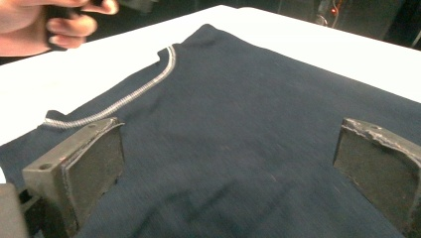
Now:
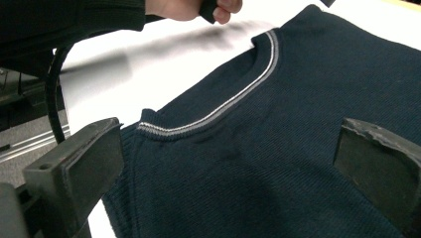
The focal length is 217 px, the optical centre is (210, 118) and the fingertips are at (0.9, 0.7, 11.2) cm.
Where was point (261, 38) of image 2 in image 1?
[163, 51]
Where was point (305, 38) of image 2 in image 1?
[198, 49]
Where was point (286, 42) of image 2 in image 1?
[182, 53]
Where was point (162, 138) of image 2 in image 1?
[61, 129]
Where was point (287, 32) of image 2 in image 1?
[184, 45]
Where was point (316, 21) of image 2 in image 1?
[208, 36]
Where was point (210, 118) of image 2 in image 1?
[106, 111]
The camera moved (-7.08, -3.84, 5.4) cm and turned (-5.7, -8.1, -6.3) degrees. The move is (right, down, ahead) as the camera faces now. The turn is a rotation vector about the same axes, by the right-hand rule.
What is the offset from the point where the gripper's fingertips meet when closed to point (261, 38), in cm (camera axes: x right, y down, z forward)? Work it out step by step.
In image 1: (163, 51)
Lens distortion: small
Without the rotation = (163, 51) rotated by (5.7, 8.1, 6.3) degrees = (202, 25)
Shift in x = 202 − 261 = -59 px
Pixels from centre = 202 − 210 = -8 px
Depth = (focal length × move right − pixels from centre × move ahead) / shift = (217 × (-7.08) − (-8) × 5.4) / (-59) = (-1536.36 − (-43.2)) / (-59) = -1493.16 / (-59) = 25.3 cm
Right of the camera ≈ 6.1 cm
Down from the camera ≈ -9.5 cm
From the fingertips = (right, down, depth) − fingertips = (6.1, -9.5, 25.3) − (0.9, 0.7, 11.2) = (5.2, -10.2, 14.1) cm
Between the fingers? no
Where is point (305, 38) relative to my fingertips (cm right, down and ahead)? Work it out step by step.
In image 1: (198, 49)
Lens distortion: small
Without the rotation = (198, 49) rotated by (5.7, 8.1, 6.3) degrees = (238, 25)
Shift in x = 238 − 305 = -67 px
Pixels from centre = 238 − 210 = 28 px
Depth = (focal length × move right − pixels from centre × move ahead) / shift = (217 × (-7.08) − 28 × 5.4) / (-67) = (-1536.36 − 151.2) / (-67) = -1687.56 / (-67) = 25.2 cm
Right of the camera ≈ 11.2 cm
Down from the camera ≈ -9.5 cm
From the fingertips = (right, down, depth) − fingertips = (11.2, -9.5, 25.2) − (0.9, 0.7, 11.2) = (10.3, -10.2, 14.0) cm
Between the fingers? no
